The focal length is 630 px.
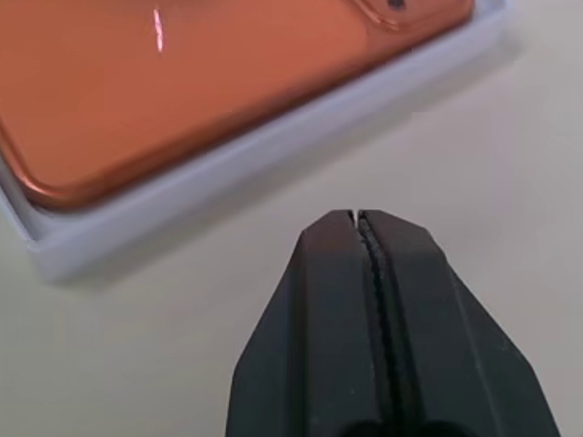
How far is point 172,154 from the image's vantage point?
0.552 ft

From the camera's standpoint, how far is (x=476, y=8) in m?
0.21

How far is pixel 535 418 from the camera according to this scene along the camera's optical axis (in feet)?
0.20

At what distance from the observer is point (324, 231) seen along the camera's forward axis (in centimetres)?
8.6

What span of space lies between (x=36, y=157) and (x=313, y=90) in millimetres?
79

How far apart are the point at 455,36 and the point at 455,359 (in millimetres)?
161

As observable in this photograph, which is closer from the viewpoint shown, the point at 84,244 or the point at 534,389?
the point at 534,389

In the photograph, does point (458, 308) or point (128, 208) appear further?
point (128, 208)

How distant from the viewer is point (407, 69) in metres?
0.19

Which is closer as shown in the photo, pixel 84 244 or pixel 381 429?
pixel 381 429

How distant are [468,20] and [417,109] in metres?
0.04

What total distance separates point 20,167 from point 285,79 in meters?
0.08

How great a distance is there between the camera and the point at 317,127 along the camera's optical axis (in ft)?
0.61

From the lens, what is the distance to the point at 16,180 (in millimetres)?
159

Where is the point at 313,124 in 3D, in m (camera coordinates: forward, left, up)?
(0.184, -0.006, 0.028)

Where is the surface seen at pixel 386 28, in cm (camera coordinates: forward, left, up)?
(20.0, -3.1, 6.1)

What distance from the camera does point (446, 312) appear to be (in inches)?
2.71

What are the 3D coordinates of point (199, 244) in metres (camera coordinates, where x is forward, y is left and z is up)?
(0.166, 0.024, -0.007)

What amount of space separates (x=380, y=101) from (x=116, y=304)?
0.323 ft

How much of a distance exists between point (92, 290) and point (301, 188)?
6.2cm

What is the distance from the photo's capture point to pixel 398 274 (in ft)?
0.24
